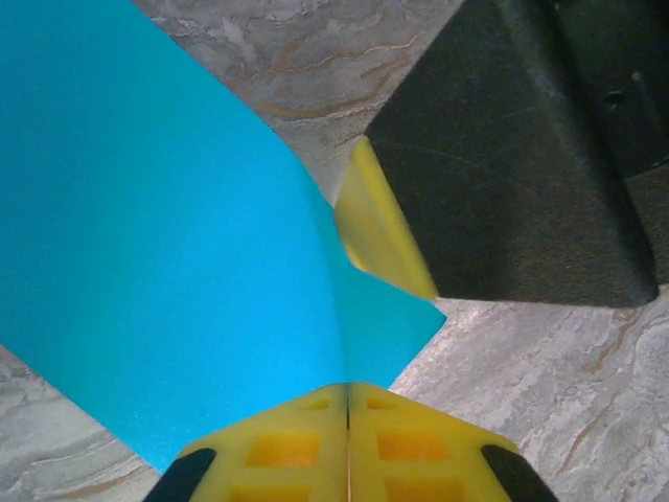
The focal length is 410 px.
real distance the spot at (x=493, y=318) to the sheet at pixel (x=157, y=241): 4.8 in
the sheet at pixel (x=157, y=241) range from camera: 5.1 in
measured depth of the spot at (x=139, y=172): 5.1 in
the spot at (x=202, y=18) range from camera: 5.4 in
